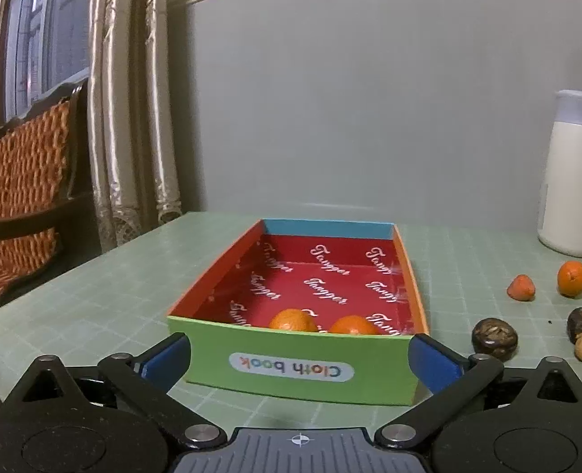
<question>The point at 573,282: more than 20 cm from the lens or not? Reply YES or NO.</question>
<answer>YES</answer>
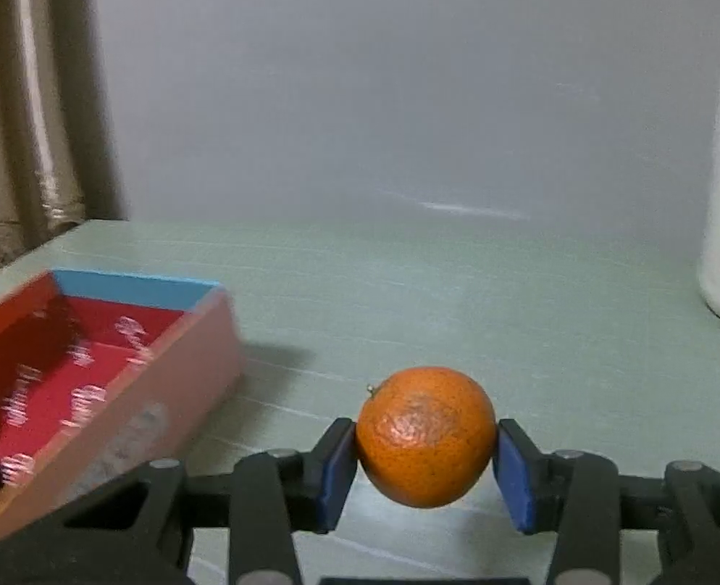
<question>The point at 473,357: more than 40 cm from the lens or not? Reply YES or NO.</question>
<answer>NO</answer>
